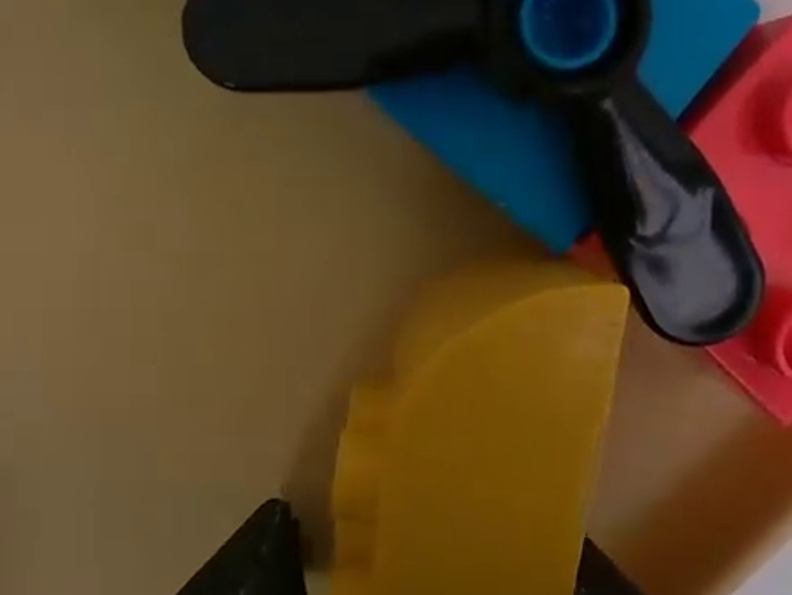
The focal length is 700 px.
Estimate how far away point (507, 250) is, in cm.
9.1
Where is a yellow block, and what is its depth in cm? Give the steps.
Pixel: (468, 454)
Opposite edges: (339, 462), (585, 511)
Span in the image = √((585 − 339)² + (511 − 462)²) = 251 px
Actual span ≈ 2.3 cm
Distance = focal length × actual span ÷ span in the image = 700 × 2.3 ÷ 251 = 6.4 cm
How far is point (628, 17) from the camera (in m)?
0.06
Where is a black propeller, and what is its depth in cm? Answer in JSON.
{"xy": [556, 24], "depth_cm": 6.4}
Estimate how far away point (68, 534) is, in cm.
9.9
